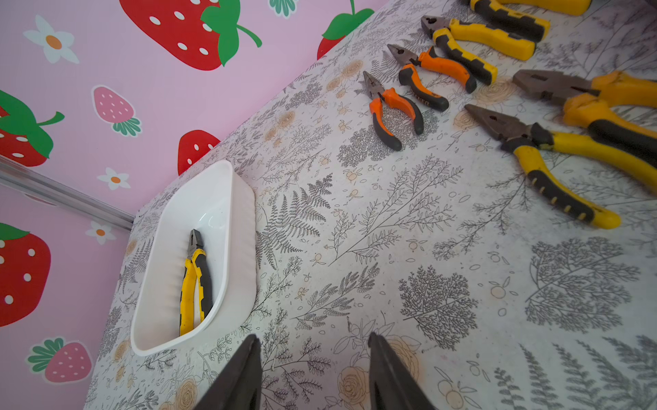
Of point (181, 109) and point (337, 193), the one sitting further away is point (181, 109).
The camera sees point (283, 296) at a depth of 26.9 cm.
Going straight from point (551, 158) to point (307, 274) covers 24.6 cm.
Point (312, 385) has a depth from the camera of 21.1 cm.
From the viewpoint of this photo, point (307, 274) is 26.5 cm away.
